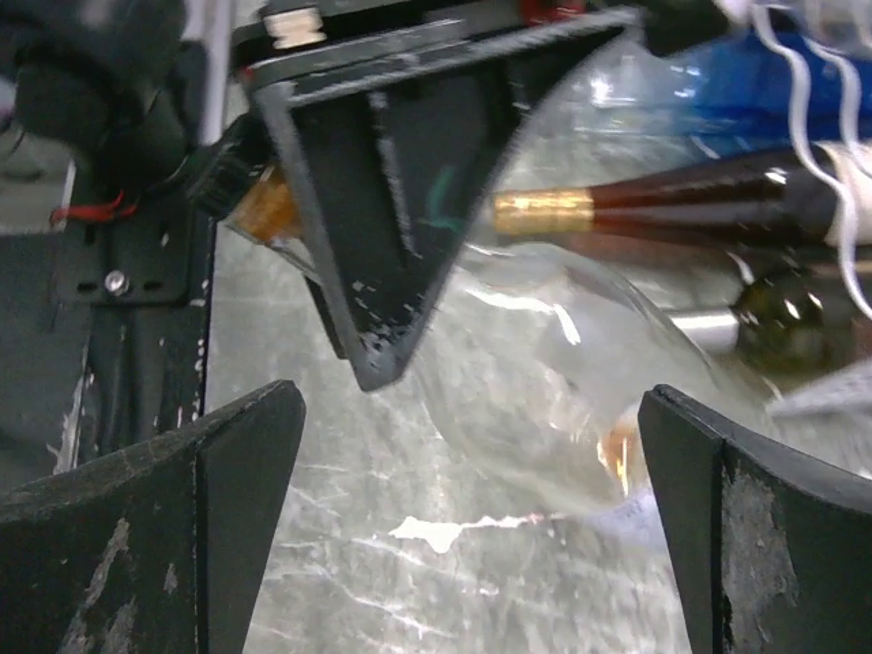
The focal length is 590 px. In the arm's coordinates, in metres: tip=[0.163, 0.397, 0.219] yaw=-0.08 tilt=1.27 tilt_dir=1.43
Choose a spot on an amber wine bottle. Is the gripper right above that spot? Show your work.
Amber wine bottle: at (752, 200)
Where the gripper would land: (417, 495)
Gap right in the image ~ 0.204 m
Gap up in the image ~ 0.181 m
Image right, in the arm's axes = (cos(yaw), sin(yaw)) = (cos(-0.08), sin(-0.08)) = (0.997, -0.080)
Image up, in the arm's axes = (-sin(yaw), cos(yaw)) = (0.080, 0.997)
Move = gap right * image right + gap up * image up = 0.204 * (0.997, -0.080) + 0.181 * (0.080, 0.997) = (0.218, 0.164) m
Goal = tip + move = (0.163, 0.397) + (0.218, 0.164) = (0.381, 0.561) m
Distance to move = sqrt(0.218**2 + 0.164**2) = 0.273 m
Lined up (within 0.02 m)? 0.273 >= 0.02, so no
